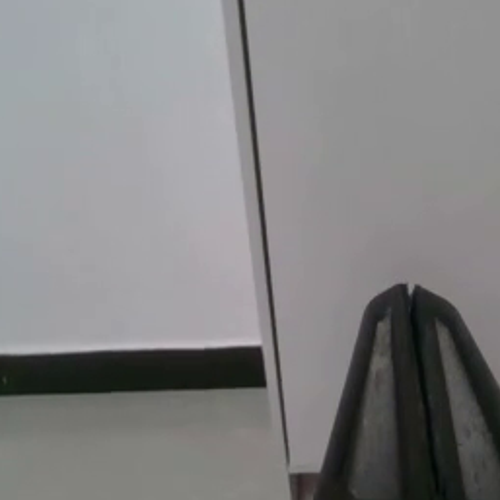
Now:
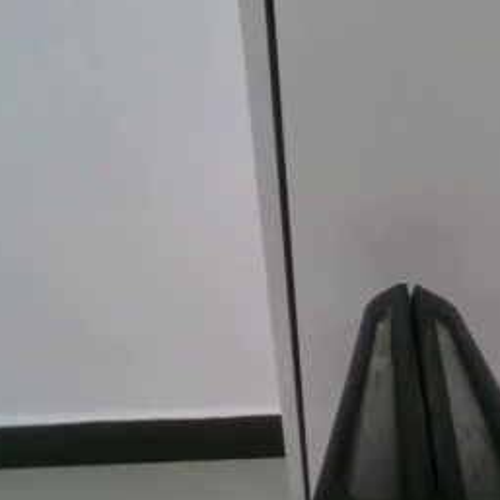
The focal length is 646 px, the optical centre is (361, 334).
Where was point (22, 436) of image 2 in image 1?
[43, 364]
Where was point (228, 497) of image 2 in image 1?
[221, 416]
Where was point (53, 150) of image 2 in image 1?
[77, 106]
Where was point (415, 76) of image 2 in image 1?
[336, 14]
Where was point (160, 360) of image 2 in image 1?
[163, 294]
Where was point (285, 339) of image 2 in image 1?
[255, 213]
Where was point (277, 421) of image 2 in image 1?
[263, 350]
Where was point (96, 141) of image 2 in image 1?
[112, 98]
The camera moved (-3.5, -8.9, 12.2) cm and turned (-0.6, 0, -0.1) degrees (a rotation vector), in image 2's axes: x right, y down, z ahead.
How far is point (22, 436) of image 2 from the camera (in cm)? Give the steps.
In image 1: (43, 364)
Lens distortion: small
With the camera's turn undone = (43, 364) rotated by (0.6, 0, 0.1) degrees = (43, 357)
Shift in y = 357 - 436 = -79 px
Pixels from centre = 357 - 334 = 23 px
Depth = (focal length · move down - pixels from centre · move ahead) / shift = (646 · (-8.9) - 23 · 12.2) / (-79) = (-5749.4 - 280.6) / (-79) = -6030 / (-79) = 76.3 cm
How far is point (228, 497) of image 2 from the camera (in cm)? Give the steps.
In image 1: (221, 416)
Lens distortion: small
With the camera's turn undone = (221, 416) rotated by (0.6, 0, 0.1) degrees = (221, 409)
Shift in y = 409 - 497 = -88 px
Pixels from centre = 409 - 334 = 75 px
Depth = (focal length · move down - pixels from centre · move ahead) / shift = (646 · (-8.9) - 75 · 12.2) / (-88) = (-5749.4 - 915) / (-88) = -6664.4 / (-88) = 75.7 cm
